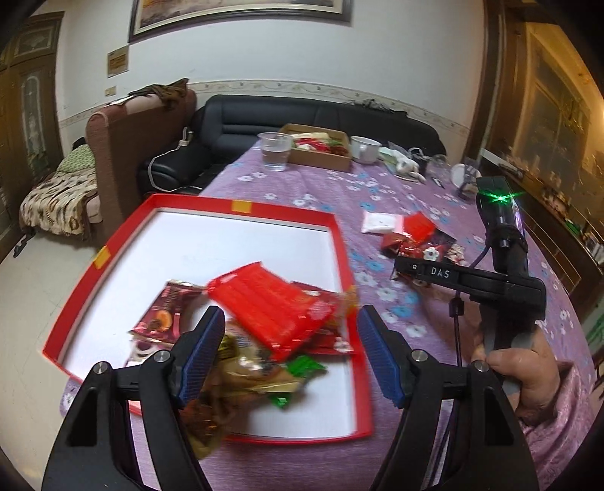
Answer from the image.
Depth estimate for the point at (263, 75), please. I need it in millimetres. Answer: It's roughly 1384 millimetres from the lens.
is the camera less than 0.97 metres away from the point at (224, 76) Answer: no
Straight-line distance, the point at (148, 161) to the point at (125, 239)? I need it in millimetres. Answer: Approximately 1134 millimetres.
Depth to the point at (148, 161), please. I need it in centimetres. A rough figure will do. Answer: The depth is 107 centimetres.
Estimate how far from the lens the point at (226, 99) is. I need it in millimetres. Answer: Its depth is about 1373 millimetres.
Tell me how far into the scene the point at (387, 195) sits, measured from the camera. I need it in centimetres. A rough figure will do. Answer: Depth: 43 centimetres.
